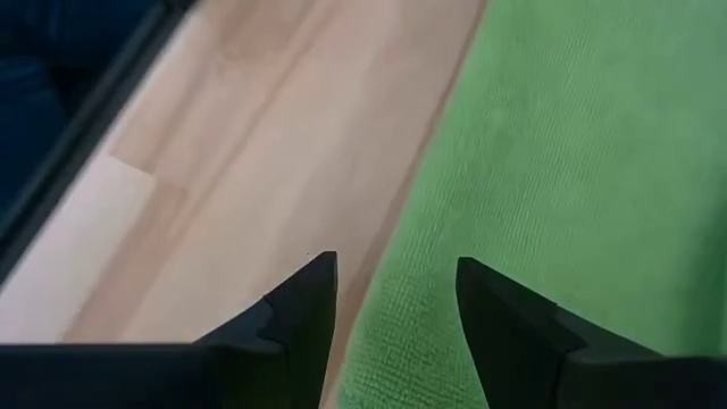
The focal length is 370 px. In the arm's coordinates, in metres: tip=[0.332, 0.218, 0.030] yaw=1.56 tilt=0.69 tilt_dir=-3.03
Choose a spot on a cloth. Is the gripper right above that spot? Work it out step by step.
Cloth: pixel (569, 191)
Spot straight below the gripper: (400, 282)
Gap right in the picture ≈ 0.070 m
Gap up in the picture ≈ 0.036 m
Picture right, in the arm's axes = (cos(yaw), sin(yaw)) = (cos(1.56), sin(1.56)) = (0.011, 1.000)
Picture up, in the arm's axes = (-sin(yaw), cos(yaw)) = (-1.000, 0.011)
Move = gap right * picture right + gap up * picture up = 0.070 * (0.011, 1.000) + 0.036 * (-1.000, 0.011) = (-0.035, 0.070) m
Target = tip + move = (0.332, 0.218) + (-0.035, 0.070) = (0.297, 0.288) m
Distance to move = sqrt((-0.035)^2 + 0.070^2) = 0.078 m
Lined up (within 0.02 m)? 0.078 >= 0.02, so no
